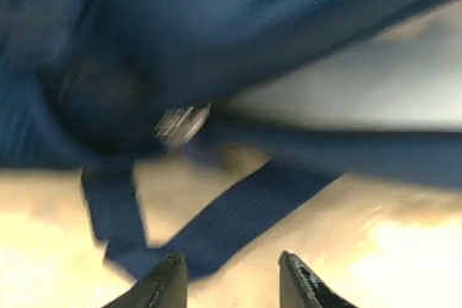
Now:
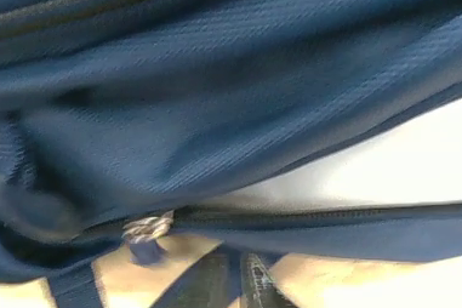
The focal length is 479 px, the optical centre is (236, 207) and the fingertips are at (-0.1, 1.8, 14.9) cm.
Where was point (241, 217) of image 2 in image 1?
[289, 131]
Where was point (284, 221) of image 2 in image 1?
[339, 137]
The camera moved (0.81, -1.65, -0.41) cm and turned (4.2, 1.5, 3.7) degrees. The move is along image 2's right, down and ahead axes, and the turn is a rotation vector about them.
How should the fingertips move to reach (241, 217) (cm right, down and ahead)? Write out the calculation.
Match in image 1: (289, 131)
Lens distortion: small
With the camera's turn undone = (289, 131) rotated by (-4.2, -1.5, -3.7) degrees = (272, 164)
Parallax in y = 164 − 217 = -53 px
Pixels from centre = 164 − 207 = -43 px
Depth = (focal length × move down − pixels from centre × move ahead) ÷ parallax = (479 × (-1.65) − (-43) × (-0.41)) ÷ (-53) = (-790.35 − 17.63) ÷ (-53) = -807.98 ÷ (-53) = 15.2 cm
Right of the camera = (x − centre x) × depth ÷ focal length = (241 − 236) × 15.2 ÷ 479 = 0.2 cm
Down from the camera = (y − centre y) × depth ÷ focal length = (217 − 207) × 15.2 ÷ 479 = 0.3 cm
Offset = (right, down, depth) − fingertips = (0.2, 0.3, 15.2) − (-0.1, 1.8, 14.9) = (0.3, -1.5, 0.3) cm
If I closed now, would that point be between the fingertips? maybe
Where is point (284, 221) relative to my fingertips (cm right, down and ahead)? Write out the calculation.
Match in image 1: (339, 137)
Lens distortion: small
With the camera's turn undone = (339, 137) rotated by (-4.2, -1.5, -3.7) degrees = (322, 167)
Parallax in y = 167 − 221 = -54 px
Pixels from centre = 167 − 207 = -40 px
Depth = (focal length × move down − pixels from centre × move ahead) ÷ parallax = (479 × (-1.65) − (-40) × (-0.41)) ÷ (-54) = (-790.35 − 16.4) ÷ (-54) = -806.75 ÷ (-54) = 14.9 cm
Right of the camera = (x − centre x) × depth ÷ focal length = (284 − 236) × 14.9 ÷ 479 = 1.5 cm
Down from the camera = (y − centre y) × depth ÷ focal length = (221 − 207) × 14.9 ÷ 479 = 0.4 cm
Offset = (right, down, depth) − fingertips = (1.5, 0.4, 14.9) − (-0.1, 1.8, 14.9) = (1.6, -1.4, 0.0) cm
If I closed now, would that point be between the fingertips? maybe
